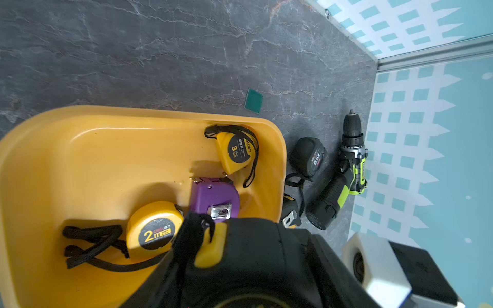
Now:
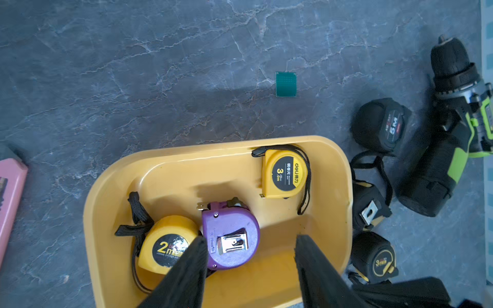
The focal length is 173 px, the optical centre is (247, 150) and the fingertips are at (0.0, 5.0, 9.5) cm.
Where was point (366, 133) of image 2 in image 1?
[299, 158]
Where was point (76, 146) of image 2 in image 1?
out of view
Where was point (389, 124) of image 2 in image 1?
[314, 157]
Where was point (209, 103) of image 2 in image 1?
[185, 90]
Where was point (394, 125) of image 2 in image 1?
[317, 159]
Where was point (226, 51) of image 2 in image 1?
[214, 51]
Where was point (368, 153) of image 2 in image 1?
[296, 175]
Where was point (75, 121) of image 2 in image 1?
[5, 41]
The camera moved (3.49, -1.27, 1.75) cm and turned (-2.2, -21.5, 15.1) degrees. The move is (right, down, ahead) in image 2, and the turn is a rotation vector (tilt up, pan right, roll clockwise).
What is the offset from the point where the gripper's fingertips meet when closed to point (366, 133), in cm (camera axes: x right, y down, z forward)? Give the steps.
In image 1: (299, 158)
Lens distortion: small
Without the rotation = (299, 158) rotated by (2.2, 21.5, -15.1) degrees = (382, 126)
Shift in x = 382 - 366 = 16 px
Pixels from centre = 382 - 247 = 135 px
Depth = (focal length * move right - pixels from centre * move ahead) / shift = (173 * 3.49 - 135 * 1.75) / 16 = (603.77 - 236.25) / 16 = 367.52 / 16 = 23.0 cm
Right of the camera = (x - centre x) * depth / focal length = (366 - 247) * 23.0 / 173 = 15.8 cm
Down from the camera = (y - centre y) * depth / focal length = (133 - 150) * 23.0 / 173 = -2.3 cm
From the fingertips = (right, down, depth) - fingertips = (15.8, -2.3, 23.0) - (0.0, 5.0, 9.5) = (15.8, -7.3, 13.5) cm
Between the fingers? no
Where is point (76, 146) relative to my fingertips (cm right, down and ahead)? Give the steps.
In image 1: out of view, so can't triangulate
Estimated depth ~ 17.5 cm
Right of the camera ~ -17.5 cm
Down from the camera ~ -0.3 cm
From the fingertips = (right, down, depth) - fingertips = (-17.5, -0.3, 17.5) - (0.0, 5.0, 9.5) = (-17.5, -5.3, 8.0) cm
Between the fingers? no
